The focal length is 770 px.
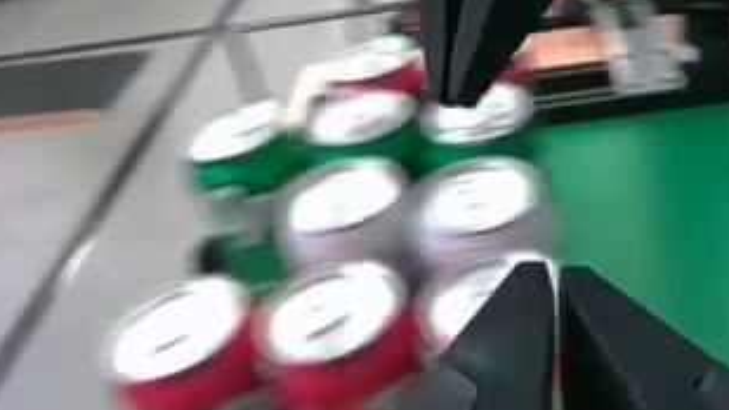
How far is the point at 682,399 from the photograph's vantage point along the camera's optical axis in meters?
0.06

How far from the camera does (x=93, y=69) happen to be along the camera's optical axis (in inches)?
118.26

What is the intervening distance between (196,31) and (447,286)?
2.94 meters

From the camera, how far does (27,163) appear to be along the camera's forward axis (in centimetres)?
257.5

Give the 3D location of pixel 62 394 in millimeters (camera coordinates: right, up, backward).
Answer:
(-628, -400, -1759)

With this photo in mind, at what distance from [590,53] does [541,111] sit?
108 millimetres

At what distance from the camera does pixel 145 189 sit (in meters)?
2.30

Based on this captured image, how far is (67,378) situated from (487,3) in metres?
1.77

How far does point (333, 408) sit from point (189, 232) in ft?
6.03

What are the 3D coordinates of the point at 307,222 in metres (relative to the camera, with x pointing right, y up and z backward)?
(-0.024, -0.008, -0.365)

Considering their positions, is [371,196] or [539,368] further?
[371,196]

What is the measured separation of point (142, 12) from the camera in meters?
3.33

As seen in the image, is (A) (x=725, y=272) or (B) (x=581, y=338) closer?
(B) (x=581, y=338)

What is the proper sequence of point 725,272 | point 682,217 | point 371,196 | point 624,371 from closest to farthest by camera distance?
point 624,371 < point 371,196 < point 725,272 < point 682,217

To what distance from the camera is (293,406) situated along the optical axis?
1.040ft

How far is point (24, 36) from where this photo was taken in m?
3.40

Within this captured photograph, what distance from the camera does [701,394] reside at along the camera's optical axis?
6.4 centimetres

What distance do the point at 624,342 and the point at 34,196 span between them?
2535mm

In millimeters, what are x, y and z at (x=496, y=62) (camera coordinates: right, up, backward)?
(38, 40, -212)

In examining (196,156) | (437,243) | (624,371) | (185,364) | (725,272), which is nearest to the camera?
(624,371)

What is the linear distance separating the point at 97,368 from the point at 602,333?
184.5 cm

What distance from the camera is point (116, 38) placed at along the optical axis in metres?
3.19

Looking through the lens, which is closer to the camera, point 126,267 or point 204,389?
point 204,389
